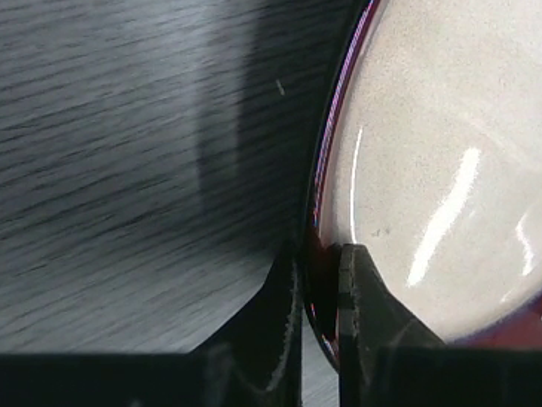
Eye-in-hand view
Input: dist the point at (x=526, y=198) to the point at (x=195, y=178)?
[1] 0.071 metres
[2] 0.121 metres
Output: 2
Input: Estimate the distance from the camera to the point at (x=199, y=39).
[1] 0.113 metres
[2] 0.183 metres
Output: 1
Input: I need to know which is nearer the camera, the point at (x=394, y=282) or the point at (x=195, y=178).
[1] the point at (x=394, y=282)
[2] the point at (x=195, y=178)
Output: 2
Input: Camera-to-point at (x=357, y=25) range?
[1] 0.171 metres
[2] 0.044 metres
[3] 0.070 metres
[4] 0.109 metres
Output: 4
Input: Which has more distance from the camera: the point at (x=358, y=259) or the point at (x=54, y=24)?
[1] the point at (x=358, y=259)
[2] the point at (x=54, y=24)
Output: 1
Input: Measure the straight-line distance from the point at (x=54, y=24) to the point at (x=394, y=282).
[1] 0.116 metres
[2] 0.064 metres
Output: 1
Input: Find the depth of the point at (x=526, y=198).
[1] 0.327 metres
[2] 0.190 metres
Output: 2
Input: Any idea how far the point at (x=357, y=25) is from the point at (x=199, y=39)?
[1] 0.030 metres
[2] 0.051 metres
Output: 1
